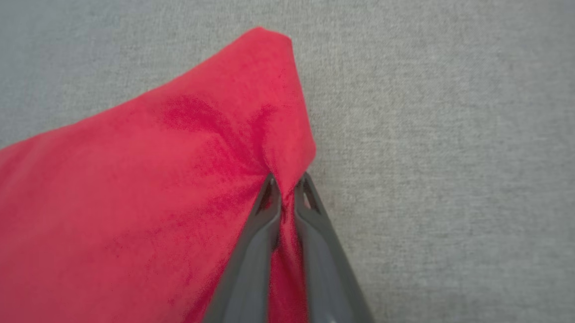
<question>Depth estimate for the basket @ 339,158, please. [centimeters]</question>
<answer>No basket visible.</answer>
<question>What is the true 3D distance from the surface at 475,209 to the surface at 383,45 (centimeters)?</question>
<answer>9.1</answer>
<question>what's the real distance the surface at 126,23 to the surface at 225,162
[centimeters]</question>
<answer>12.5</answer>
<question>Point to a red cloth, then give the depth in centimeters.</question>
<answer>135,204, 12.0 centimetres</answer>
